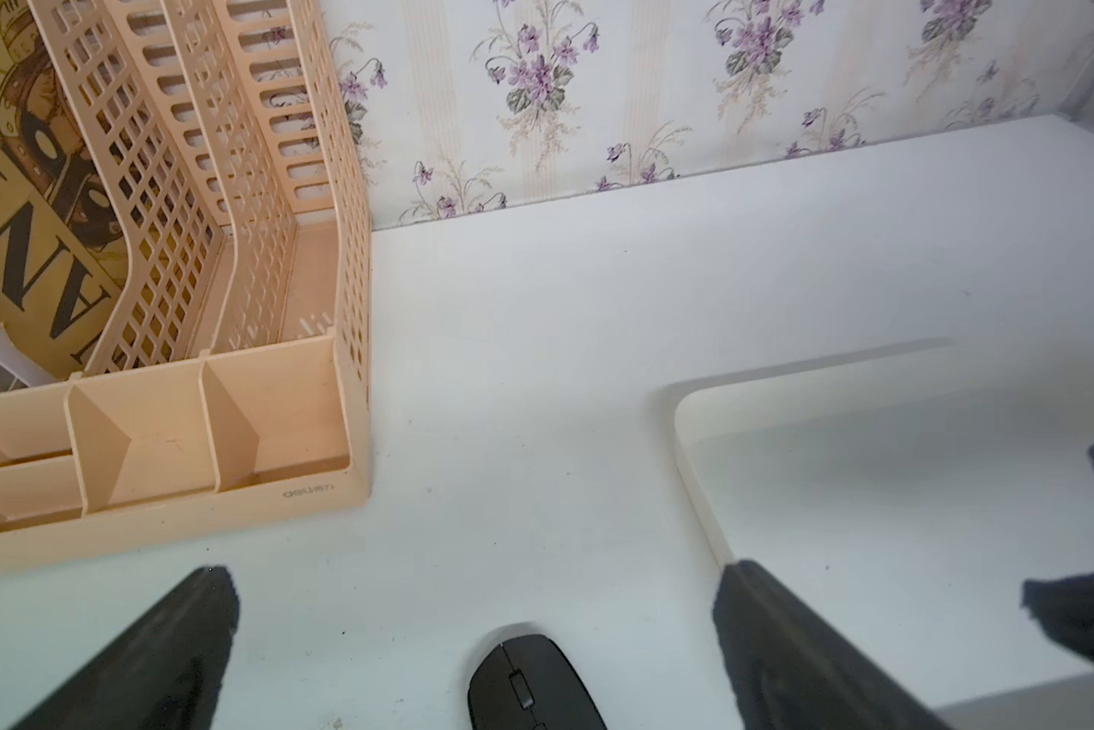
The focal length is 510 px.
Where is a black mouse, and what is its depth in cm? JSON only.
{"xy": [534, 712], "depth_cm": 24.2}
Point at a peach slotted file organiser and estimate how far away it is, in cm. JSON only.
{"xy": [211, 429], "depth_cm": 30.7}
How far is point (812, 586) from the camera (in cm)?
28.4
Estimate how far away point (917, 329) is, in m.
0.396
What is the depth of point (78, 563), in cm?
33.1
